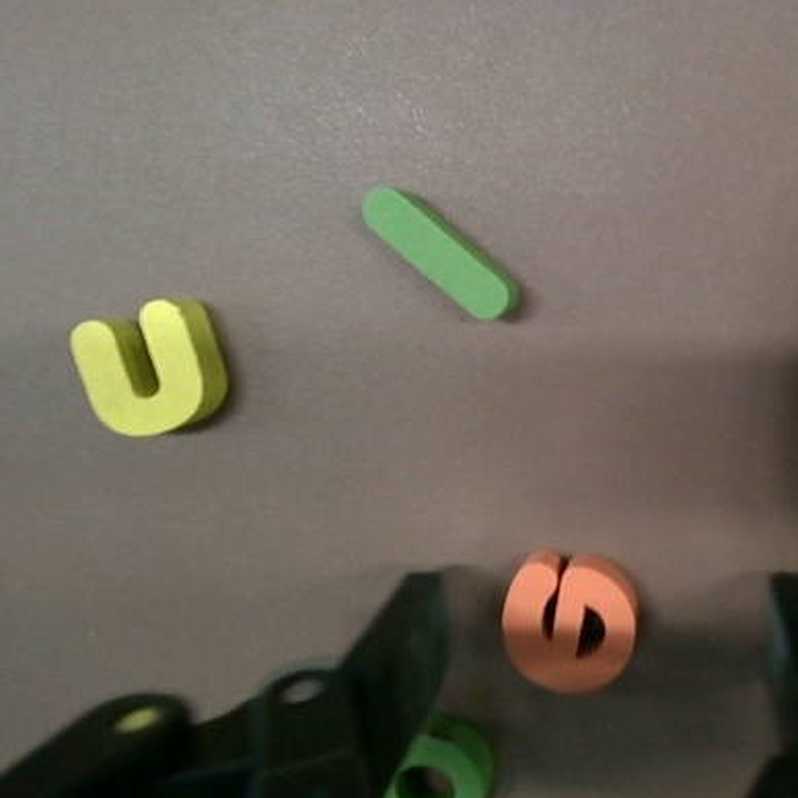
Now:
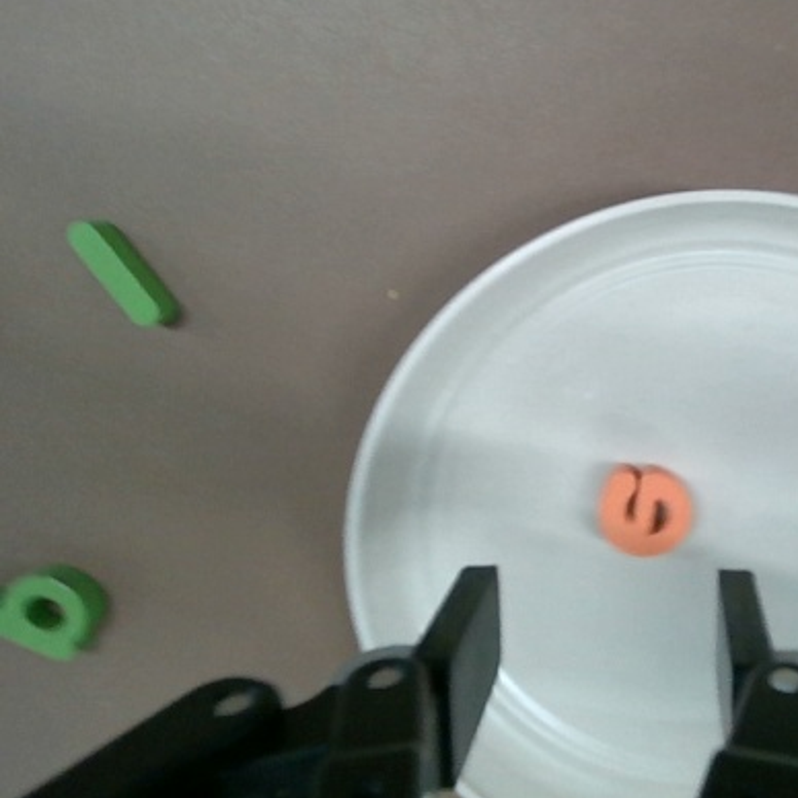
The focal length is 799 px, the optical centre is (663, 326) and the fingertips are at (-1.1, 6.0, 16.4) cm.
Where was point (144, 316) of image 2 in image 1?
[488, 304]
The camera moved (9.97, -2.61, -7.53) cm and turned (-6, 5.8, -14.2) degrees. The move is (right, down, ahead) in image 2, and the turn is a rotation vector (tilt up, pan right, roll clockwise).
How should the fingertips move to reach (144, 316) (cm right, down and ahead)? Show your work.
Match in image 1: (488, 304)
Lens distortion: small
Corrected for the turn = (488, 304) rotated by (6, -5.8, 14.2) degrees = (421, 164)
Parallax in x = 421 − 144 = 277 px
Pixels from centre = 421 − 663 = -242 px
Depth = (focal length × move right − pixels from centre × move ahead) / parallax = (799 × 9.97 − (-242) × (-7.53)) / 277 = (7966.03 − 1822.26) / 277 = 6143.77 / 277 = 22.2 cm
Right of the camera ≈ -14.6 cm
Down from the camera ≈ -0.3 cm
From the fingertips = (right, down, depth) − fingertips = (-14.6, -0.3, 22.2) − (-1.1, 6.0, 16.4) = (-13.5, -6.3, 5.8) cm
If I closed now, would that point be between the fingertips? no
